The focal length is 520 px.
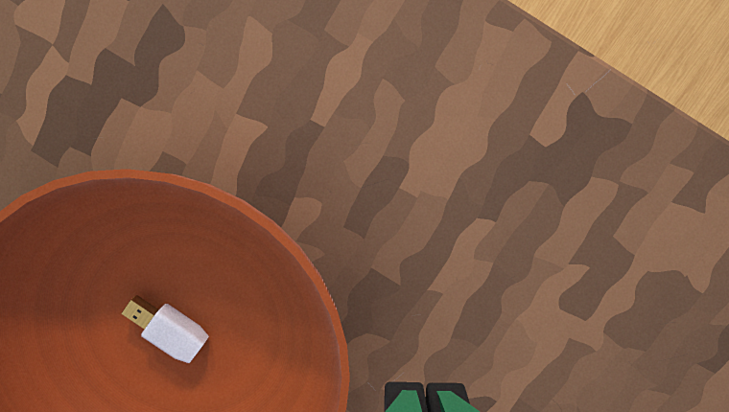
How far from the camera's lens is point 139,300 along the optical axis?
0.721ft

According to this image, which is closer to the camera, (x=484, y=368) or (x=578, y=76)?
(x=578, y=76)

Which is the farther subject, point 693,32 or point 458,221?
point 693,32

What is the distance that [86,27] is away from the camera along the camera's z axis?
0.204 meters

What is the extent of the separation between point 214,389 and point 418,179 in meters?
0.133

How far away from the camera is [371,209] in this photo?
21.7cm

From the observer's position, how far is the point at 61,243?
21.0cm

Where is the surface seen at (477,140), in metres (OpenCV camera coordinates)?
(0.045, -0.027, 0.209)

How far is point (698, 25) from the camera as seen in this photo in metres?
0.816

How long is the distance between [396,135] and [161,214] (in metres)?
0.101

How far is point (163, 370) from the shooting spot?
234mm

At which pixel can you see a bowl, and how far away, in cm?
(96, 361), 23.3 cm

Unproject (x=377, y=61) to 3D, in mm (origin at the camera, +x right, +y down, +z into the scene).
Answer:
(5, -57, 203)

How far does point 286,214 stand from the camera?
219mm

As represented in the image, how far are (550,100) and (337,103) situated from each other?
8.4 cm

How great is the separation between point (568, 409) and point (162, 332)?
0.604 ft

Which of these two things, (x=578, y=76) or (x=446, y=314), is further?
(x=446, y=314)

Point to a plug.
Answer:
(167, 329)

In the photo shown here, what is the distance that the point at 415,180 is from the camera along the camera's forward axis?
214 mm
